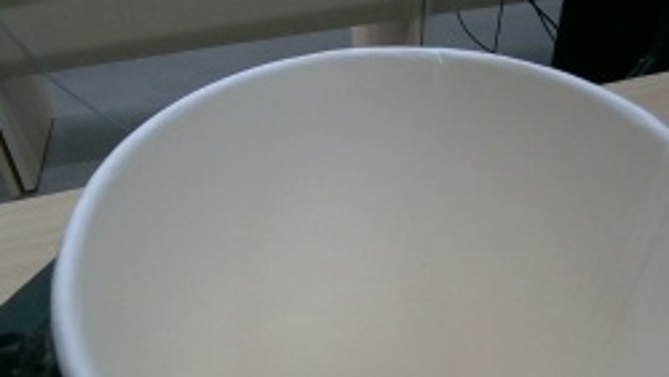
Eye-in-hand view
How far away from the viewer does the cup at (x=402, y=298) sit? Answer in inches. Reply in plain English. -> In camera coordinates, the cup at (x=402, y=298) has a depth of 5.1 inches.
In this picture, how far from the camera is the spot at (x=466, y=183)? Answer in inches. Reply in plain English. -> The distance between the lens and the spot at (x=466, y=183) is 4.2 inches.
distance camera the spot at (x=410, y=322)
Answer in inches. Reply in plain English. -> The estimated depth of the spot at (x=410, y=322) from the camera is 5.3 inches.
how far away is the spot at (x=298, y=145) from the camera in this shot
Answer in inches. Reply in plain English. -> The estimated depth of the spot at (x=298, y=145) from the camera is 4.0 inches.
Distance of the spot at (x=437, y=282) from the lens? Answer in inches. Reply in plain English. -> In camera coordinates, the spot at (x=437, y=282) has a depth of 4.9 inches.
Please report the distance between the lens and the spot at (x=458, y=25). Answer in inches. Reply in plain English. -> Looking through the camera, the spot at (x=458, y=25) is about 70.0 inches away.
